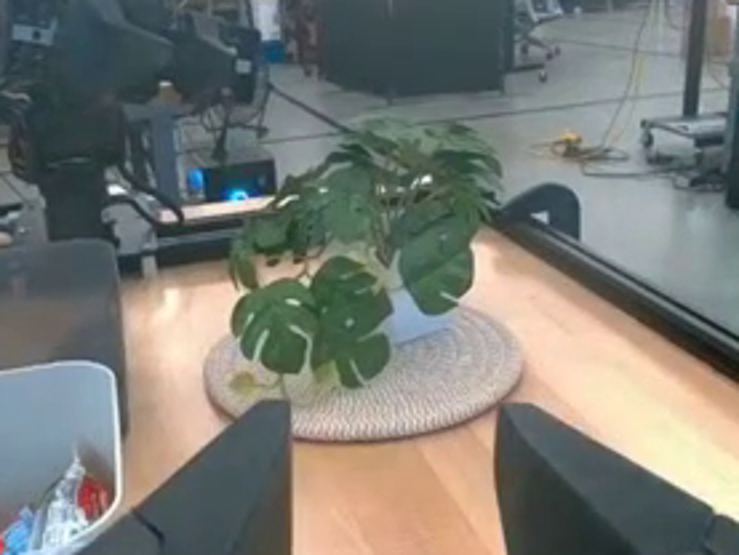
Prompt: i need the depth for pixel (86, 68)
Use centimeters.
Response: I'd say 53.6 cm.

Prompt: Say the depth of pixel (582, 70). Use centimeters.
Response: The camera is 473.6 cm from pixel (582, 70).

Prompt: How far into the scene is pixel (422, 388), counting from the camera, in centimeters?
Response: About 49.0 cm.

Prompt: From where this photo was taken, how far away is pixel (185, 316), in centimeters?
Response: I'd estimate 64.4 cm.

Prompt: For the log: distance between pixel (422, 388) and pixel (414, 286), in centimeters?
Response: About 6.3 cm, straight-line.

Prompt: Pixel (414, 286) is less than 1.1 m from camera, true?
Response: Yes

